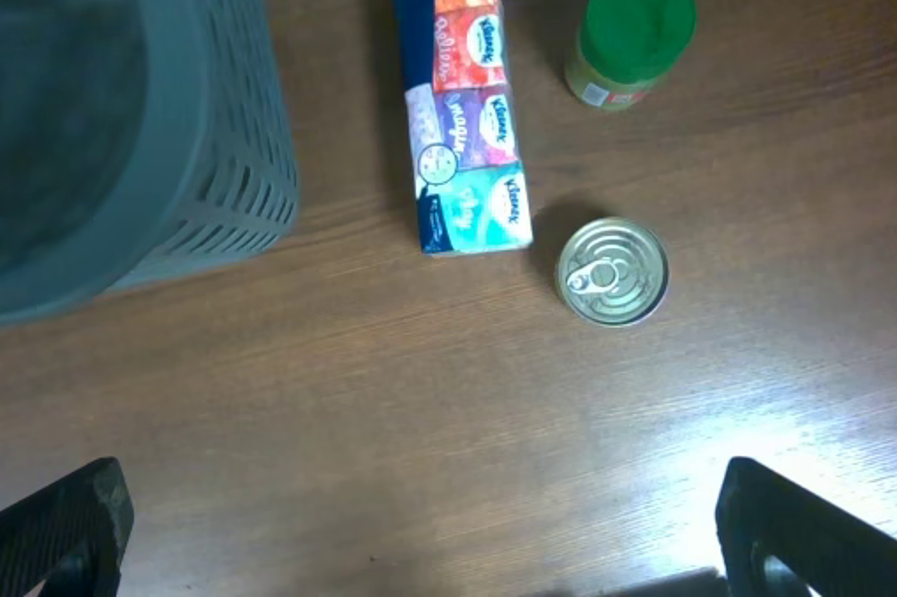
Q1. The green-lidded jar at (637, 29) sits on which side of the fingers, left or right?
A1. The answer is right.

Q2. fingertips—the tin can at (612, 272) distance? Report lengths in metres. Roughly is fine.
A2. The fingertips are 0.33 metres from the tin can at (612, 272).

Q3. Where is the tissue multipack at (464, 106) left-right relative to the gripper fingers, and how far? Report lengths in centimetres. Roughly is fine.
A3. I'd say 2 centimetres to the right.

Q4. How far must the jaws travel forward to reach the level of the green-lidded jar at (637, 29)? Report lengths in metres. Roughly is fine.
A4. 0.31 metres.

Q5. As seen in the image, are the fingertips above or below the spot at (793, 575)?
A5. In the image, the fingertips are above the spot at (793, 575).

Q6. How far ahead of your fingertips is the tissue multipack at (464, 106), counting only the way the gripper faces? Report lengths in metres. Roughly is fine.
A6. It's 0.32 metres.

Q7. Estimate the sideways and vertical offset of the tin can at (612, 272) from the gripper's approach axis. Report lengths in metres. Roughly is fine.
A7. The alignment correction needed for the tin can at (612, 272) in the end effector's frame is 0.13 metres to the right and 0.09 metres down.

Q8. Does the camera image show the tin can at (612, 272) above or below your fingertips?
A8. The tin can at (612, 272) appears above the fingertips in the camera image.

